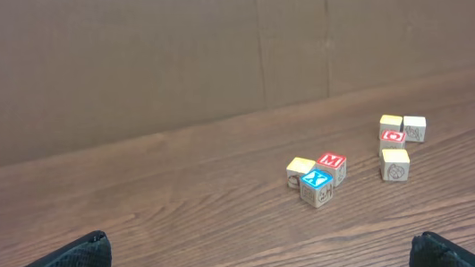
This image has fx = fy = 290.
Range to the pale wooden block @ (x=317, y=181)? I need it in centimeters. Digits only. 34.6
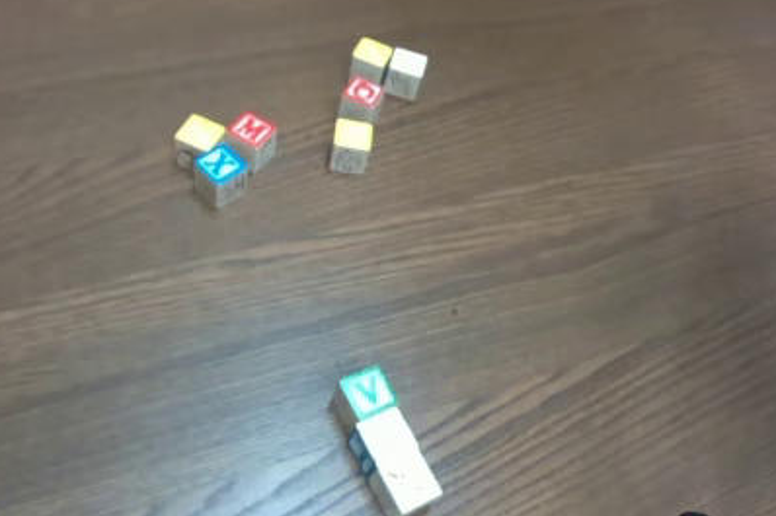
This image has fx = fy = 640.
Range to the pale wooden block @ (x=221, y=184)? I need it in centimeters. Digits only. 46.8
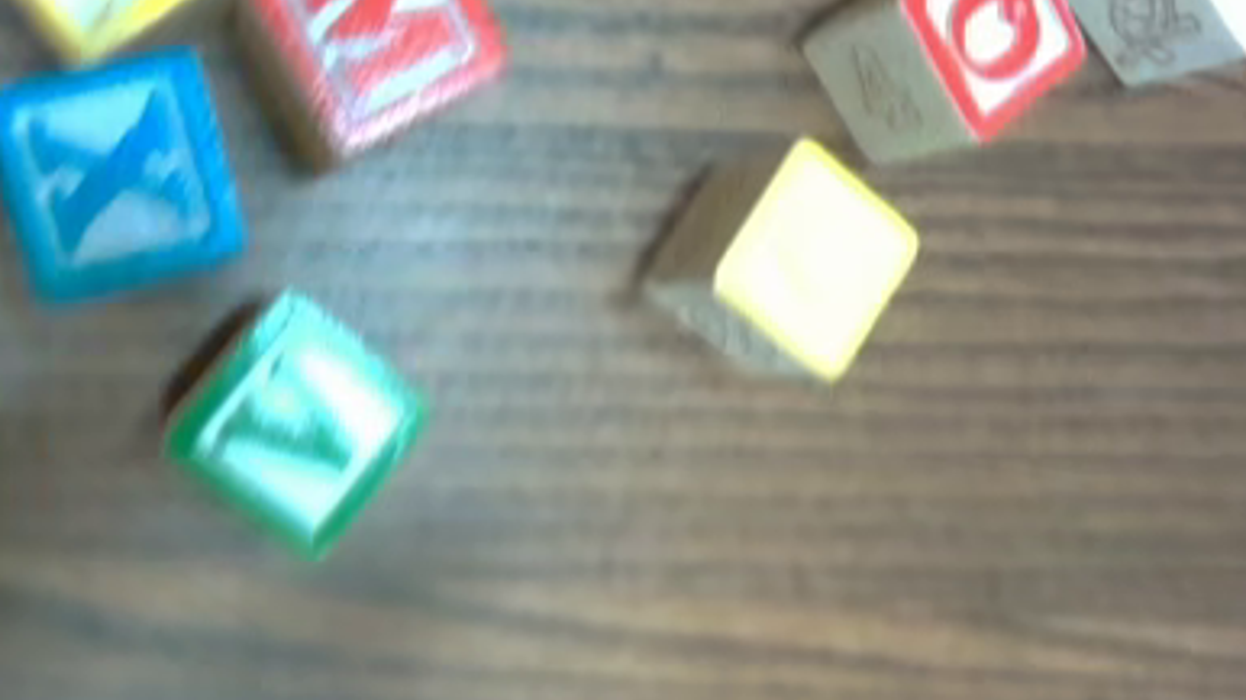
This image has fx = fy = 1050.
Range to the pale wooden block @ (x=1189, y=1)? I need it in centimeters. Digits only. 19.4
